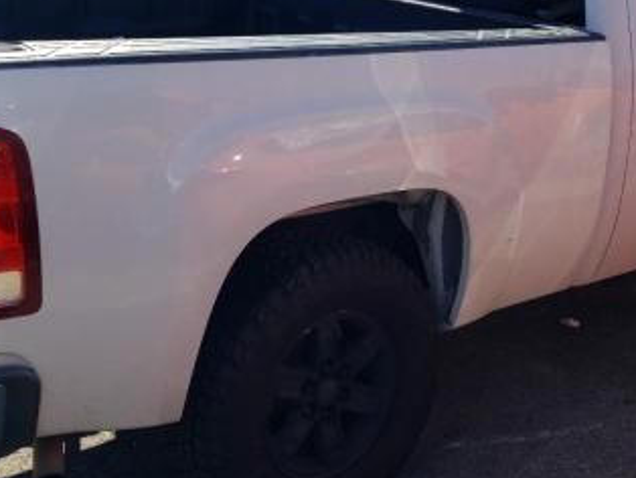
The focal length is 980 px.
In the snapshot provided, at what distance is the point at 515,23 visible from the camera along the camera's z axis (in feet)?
11.1

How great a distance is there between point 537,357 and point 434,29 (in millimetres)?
1571

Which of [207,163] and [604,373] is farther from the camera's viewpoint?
[604,373]

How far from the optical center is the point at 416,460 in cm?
340

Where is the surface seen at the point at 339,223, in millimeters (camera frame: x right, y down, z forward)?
(64, -46, 2922)

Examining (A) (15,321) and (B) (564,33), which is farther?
(B) (564,33)

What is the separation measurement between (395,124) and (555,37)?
0.77 metres

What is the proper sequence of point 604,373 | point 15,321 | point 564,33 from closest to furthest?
point 15,321, point 564,33, point 604,373

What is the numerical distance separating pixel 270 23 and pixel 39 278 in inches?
106

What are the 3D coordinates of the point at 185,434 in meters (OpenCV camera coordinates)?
(-0.35, 0.52, 2.64)

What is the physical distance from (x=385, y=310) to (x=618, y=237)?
1.19 meters

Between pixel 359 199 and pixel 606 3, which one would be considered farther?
pixel 606 3

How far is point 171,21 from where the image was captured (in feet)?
15.4

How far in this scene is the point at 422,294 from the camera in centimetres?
295

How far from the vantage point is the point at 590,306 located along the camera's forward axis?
4.88 meters

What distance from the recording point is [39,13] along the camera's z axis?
426cm

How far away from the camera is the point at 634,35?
3.37 metres

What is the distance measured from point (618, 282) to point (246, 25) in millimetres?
2385

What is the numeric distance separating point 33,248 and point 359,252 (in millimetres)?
967

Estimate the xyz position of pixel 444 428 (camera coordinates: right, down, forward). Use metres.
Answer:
(0.47, 0.70, 3.65)

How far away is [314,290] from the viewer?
2637 mm

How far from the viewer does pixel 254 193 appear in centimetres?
238

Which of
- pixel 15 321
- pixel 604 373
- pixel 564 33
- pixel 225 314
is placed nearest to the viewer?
pixel 15 321
